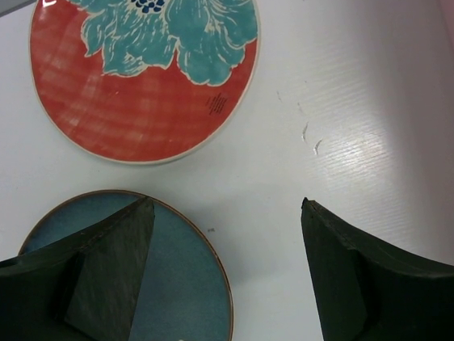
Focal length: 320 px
Prompt: so is the blue flower left of the tool tip or what
Reply YES or NO.
Response: YES

Prompt: If I wanted my jaws lined up with the darker teal plate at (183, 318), how far would I slide sideways?
Response: 4.6 cm left

Prompt: How much farther forward along the gripper's pointing direction is the blue flower than the fingertips?
Response: 21.4 cm

Prompt: distance from camera to the darker teal plate?
Response: 28.9 cm

